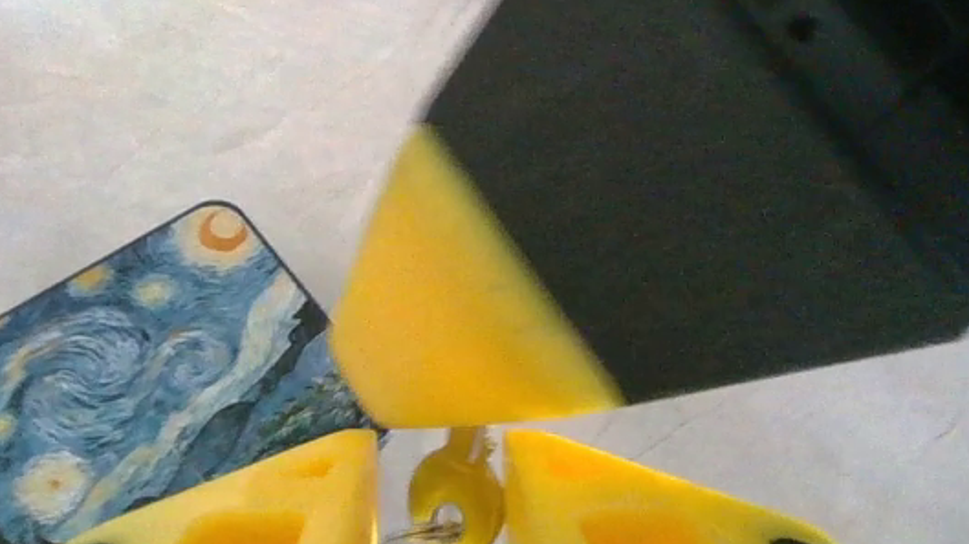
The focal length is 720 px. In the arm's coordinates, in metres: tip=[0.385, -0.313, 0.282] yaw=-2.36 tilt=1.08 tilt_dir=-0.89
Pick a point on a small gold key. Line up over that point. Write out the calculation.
Small gold key: pixel (455, 502)
Going straight down, the gripper lands at: (439, 468)
Gap right in the picture ≈ 0.003 m
Gap up in the picture ≈ -0.003 m
Picture right, in the arm's axes = (cos(yaw), sin(yaw)) = (cos(-2.36), sin(-2.36)) = (-0.710, -0.704)
Picture up, in the arm's axes = (-sin(yaw), cos(yaw)) = (0.704, -0.710)
Move = gap right × picture right + gap up × picture up = 0.003 × (-0.710, -0.704) + (-0.003) × (0.704, -0.710) = (-0.004, 0.000) m
New position = tip + move = (0.385, -0.313) + (-0.004, 0.000) = (0.381, -0.313) m
Length of the move = √((-0.004)² + 0.000²) = 0.004 m
Lined up before the move (within 0.02 m)? 0.004 < 0.02, so yes
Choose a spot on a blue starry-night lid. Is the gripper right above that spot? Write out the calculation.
Blue starry-night lid: pixel (59, 396)
Going straight down, the gripper lands at: (439, 468)
Gap right in the picture ≈ -0.106 m
Gap up in the picture ≈ 0.067 m
Picture right, in the arm's axes = (cos(yaw), sin(yaw)) = (cos(-2.36), sin(-2.36)) = (-0.710, -0.704)
Picture up, in the arm's axes = (-sin(yaw), cos(yaw)) = (0.704, -0.710)
Move = gap right × picture right + gap up × picture up = -0.106 × (-0.710, -0.704) + 0.067 × (0.704, -0.710) = (0.122, 0.027) m
New position = tip + move = (0.385, -0.313) + (0.122, 0.027) = (0.507, -0.286) m
Length of the move = √(0.122² + 0.027²) = 0.125 m
Lined up (within 0.02 m)? 0.125 ≥ 0.02, so no
